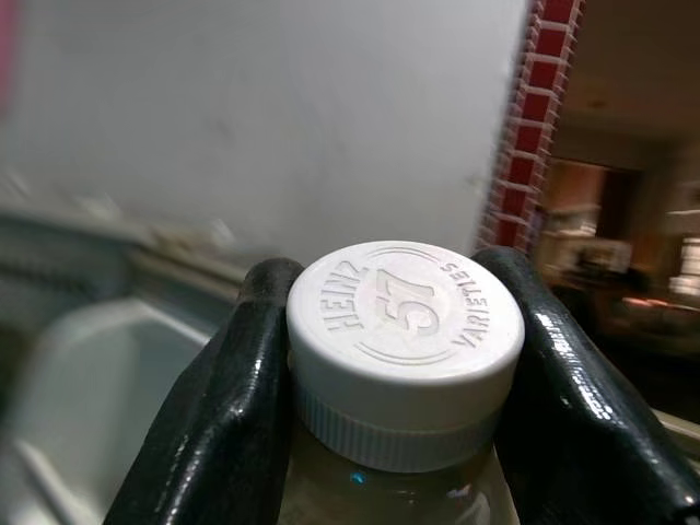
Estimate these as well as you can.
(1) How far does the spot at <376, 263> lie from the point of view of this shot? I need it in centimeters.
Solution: 7.8 cm
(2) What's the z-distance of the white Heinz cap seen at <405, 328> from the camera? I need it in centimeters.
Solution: 6.4 cm
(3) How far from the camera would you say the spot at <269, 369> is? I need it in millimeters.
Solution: 61 mm
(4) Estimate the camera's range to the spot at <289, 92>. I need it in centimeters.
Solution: 84.9 cm
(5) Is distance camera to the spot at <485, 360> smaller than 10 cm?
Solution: yes
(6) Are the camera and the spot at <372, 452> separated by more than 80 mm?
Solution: no
